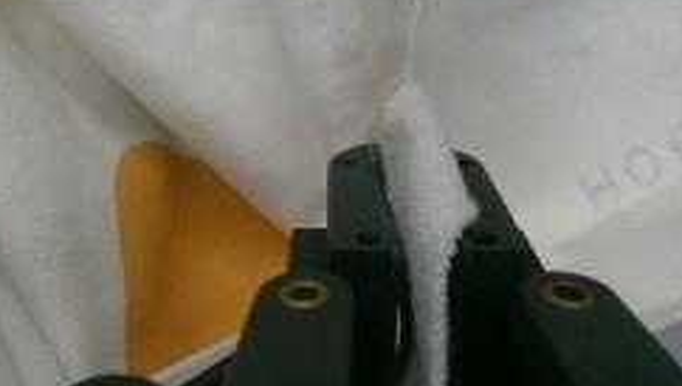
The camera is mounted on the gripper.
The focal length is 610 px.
pixel x=429, y=66 depth: 14.9 centimeters
pixel x=29, y=119 depth: 9.8 centimeters
pixel x=308, y=29 depth: 13.3 centimeters
pixel x=621, y=111 depth: 13.6 centimeters
pixel x=573, y=294 depth: 7.4 centimeters
